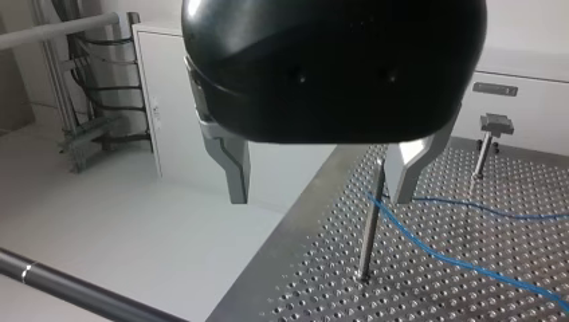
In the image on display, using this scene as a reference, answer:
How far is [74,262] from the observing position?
1.45 meters

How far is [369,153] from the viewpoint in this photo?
76.1 centimetres

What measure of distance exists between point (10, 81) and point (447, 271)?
2498 mm

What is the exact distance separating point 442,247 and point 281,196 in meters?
1.18

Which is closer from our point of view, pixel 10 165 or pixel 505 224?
pixel 505 224

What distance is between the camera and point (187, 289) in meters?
1.35

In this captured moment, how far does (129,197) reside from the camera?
70.88 inches

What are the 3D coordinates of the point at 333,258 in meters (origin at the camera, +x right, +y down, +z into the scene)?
(0.055, 0.105, 0.507)

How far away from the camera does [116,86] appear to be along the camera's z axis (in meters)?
2.01

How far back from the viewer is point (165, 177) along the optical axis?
1.90 meters

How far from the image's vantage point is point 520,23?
50.70 inches

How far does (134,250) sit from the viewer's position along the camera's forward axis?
1.51 metres

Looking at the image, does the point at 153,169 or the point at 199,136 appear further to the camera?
the point at 153,169

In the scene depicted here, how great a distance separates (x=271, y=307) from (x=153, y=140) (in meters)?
1.52

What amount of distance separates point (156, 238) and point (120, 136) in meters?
0.81

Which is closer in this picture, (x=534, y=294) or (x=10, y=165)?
(x=534, y=294)

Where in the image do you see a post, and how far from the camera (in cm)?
(372,228), 44.1 cm

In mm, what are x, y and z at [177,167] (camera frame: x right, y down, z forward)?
(-501, -30, 1836)
